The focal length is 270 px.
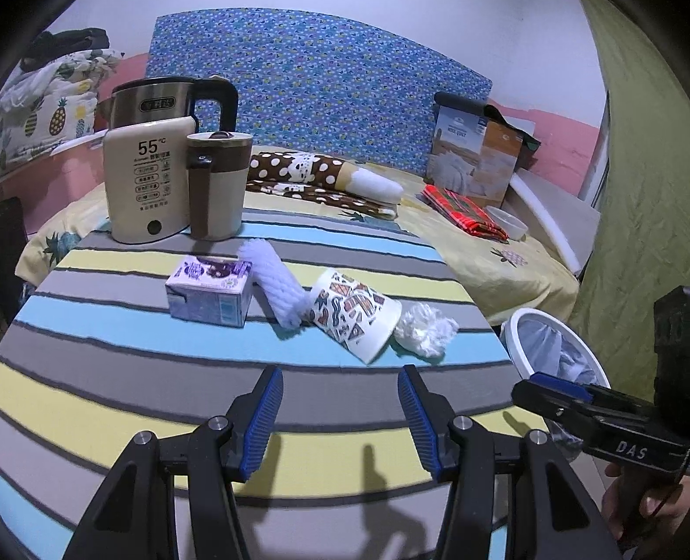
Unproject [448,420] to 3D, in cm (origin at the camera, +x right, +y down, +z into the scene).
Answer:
(3.4, 4.5, 7.4)

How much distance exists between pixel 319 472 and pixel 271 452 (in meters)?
0.032

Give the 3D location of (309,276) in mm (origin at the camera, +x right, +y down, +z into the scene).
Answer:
(-40, -4, 301)

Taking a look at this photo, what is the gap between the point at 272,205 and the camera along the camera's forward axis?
646 millimetres

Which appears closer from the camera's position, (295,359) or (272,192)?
(295,359)

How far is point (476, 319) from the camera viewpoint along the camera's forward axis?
1.024 ft

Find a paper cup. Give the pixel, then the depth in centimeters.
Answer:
(354, 318), 22.4 centimeters

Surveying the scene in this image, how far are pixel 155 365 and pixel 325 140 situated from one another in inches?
54.11

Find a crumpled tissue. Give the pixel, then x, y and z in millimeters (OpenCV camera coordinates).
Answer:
(426, 329), at (74, 44, 235)

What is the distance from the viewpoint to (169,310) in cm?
20.7

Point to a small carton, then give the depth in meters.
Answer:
[209,296], 0.196 meters

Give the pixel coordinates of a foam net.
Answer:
(275,287)

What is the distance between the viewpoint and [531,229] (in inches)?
43.56

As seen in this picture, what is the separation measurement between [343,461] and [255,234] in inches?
11.96

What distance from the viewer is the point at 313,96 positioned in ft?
3.679

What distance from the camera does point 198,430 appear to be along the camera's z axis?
6.6 cm

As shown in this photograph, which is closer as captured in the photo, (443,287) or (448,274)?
(443,287)

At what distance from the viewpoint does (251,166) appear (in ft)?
2.200

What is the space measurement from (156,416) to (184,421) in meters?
0.021

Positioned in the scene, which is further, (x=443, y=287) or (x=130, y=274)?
(x=443, y=287)

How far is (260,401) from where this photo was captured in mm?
87
